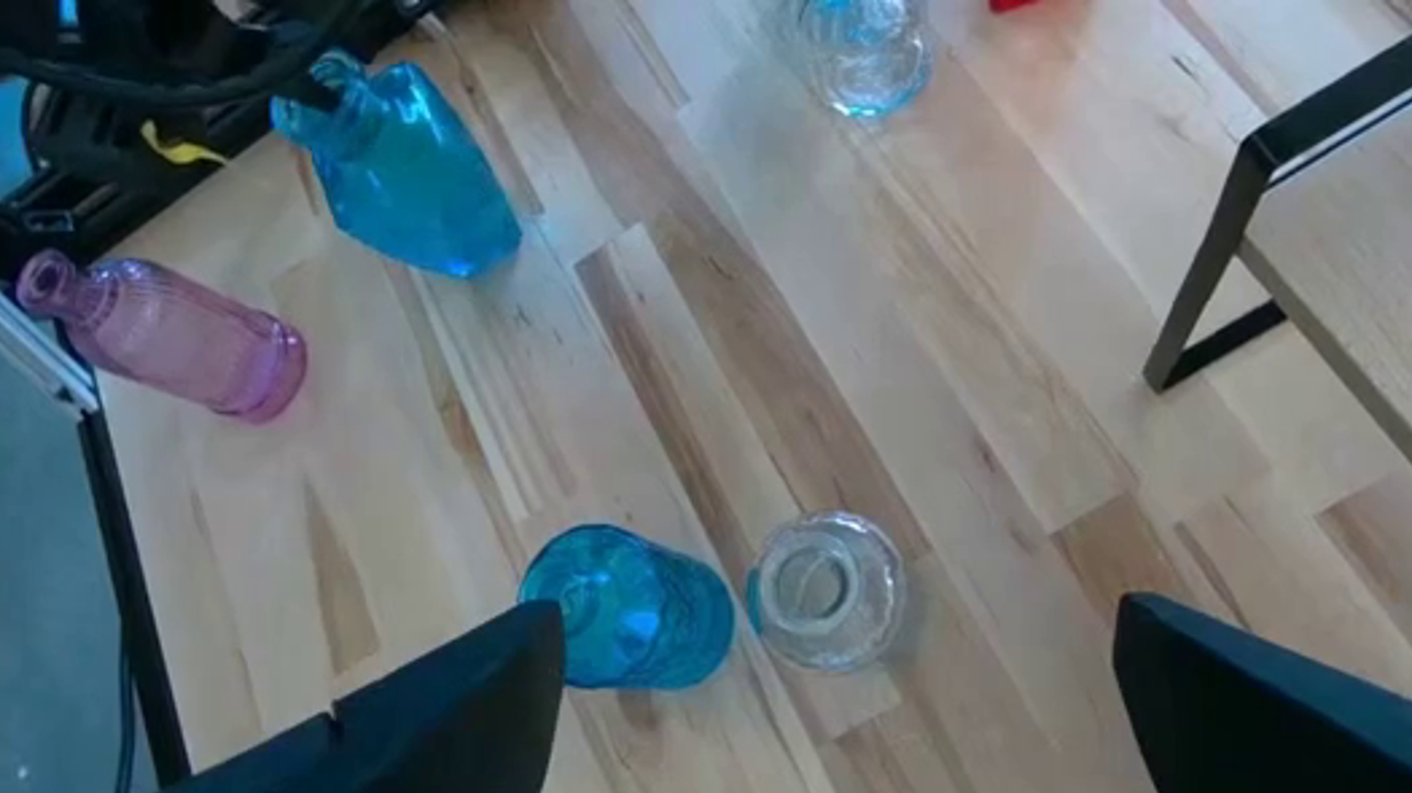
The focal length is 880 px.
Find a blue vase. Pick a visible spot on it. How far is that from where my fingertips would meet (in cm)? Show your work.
Where the fingertips would meet: pixel (845, 632), depth ~ 10.9 cm
Blue vase: pixel (415, 197), depth ~ 40.3 cm
Forward = object depth - fingertip depth = 40.3 - 10.9 = 29.4 cm
Right of the fingertips ~ -17.1 cm
Down from the fingertips ~ -15.1 cm
Distance = sqrt(forward**2 + right**2 + down**2) = sqrt(29.4**2 + (-17.1)**2 + (-15.1)**2) = 37.2 cm
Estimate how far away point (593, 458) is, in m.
0.442
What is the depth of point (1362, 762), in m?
0.068
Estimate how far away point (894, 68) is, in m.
0.419
